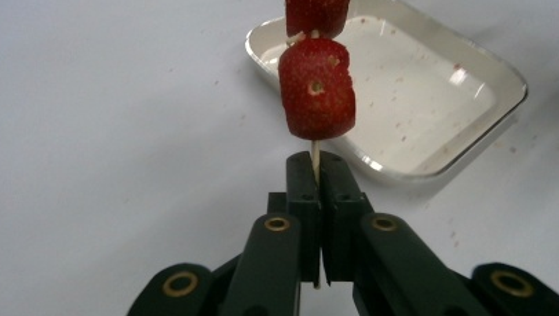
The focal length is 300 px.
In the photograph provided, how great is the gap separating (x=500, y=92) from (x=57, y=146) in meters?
0.28

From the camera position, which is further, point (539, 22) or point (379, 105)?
point (539, 22)

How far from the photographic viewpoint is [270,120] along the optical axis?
0.18 metres

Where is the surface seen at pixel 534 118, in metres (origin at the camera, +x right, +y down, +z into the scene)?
(0.178, -0.027, 0.205)

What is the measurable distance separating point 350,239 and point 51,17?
27.0 cm

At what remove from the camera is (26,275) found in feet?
0.39

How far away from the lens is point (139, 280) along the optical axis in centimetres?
12.2

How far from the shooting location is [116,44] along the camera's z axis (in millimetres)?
210

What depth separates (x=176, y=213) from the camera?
0.14 metres

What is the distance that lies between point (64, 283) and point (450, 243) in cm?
17.2

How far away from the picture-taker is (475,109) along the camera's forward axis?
200 millimetres

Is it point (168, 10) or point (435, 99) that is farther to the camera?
point (168, 10)

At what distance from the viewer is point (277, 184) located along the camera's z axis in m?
0.15

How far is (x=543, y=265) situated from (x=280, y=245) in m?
0.15

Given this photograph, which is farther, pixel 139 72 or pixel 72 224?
pixel 139 72

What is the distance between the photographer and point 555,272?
14.0 cm

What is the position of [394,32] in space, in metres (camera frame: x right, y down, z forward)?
(0.096, -0.105, 0.248)

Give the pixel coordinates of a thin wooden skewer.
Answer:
(315, 154)
